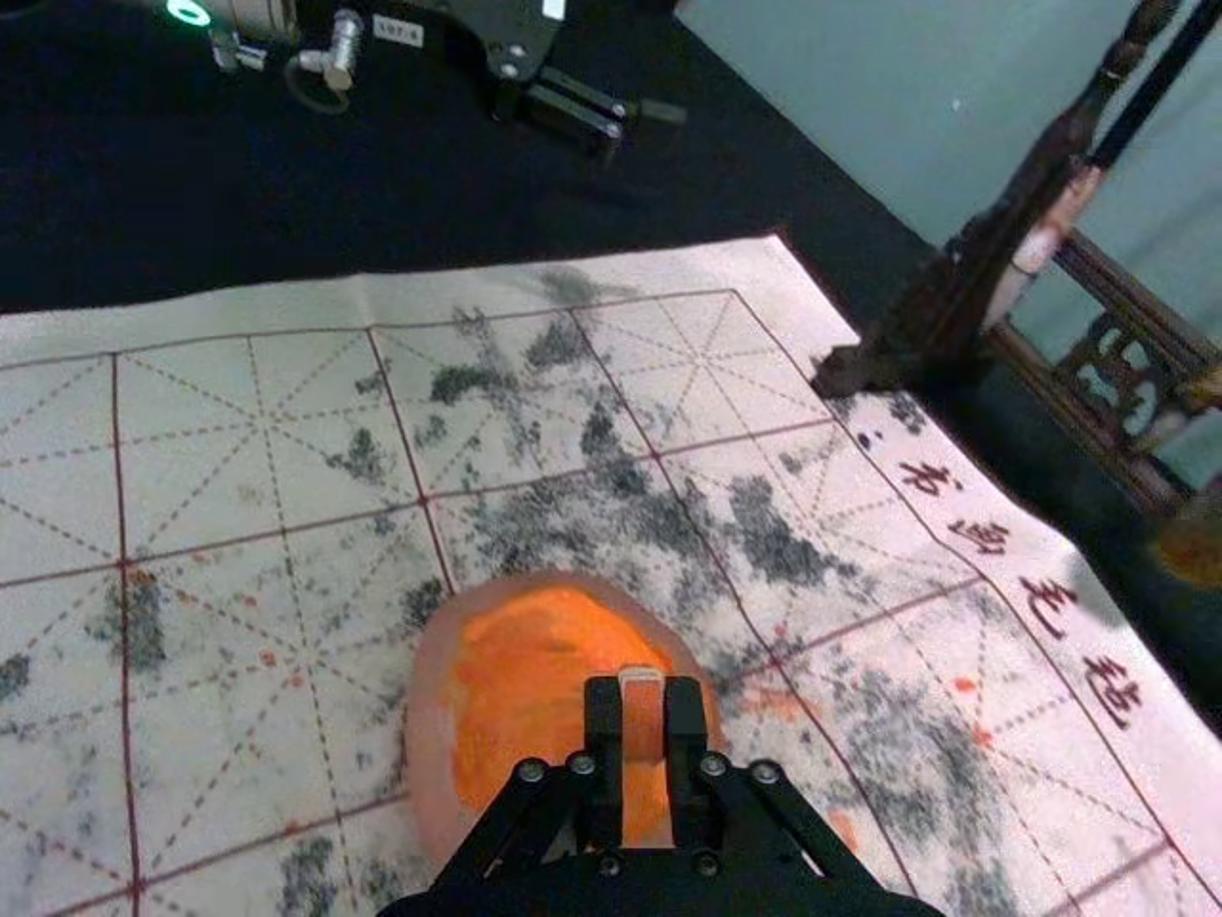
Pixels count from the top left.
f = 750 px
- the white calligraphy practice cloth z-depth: 259 millimetres
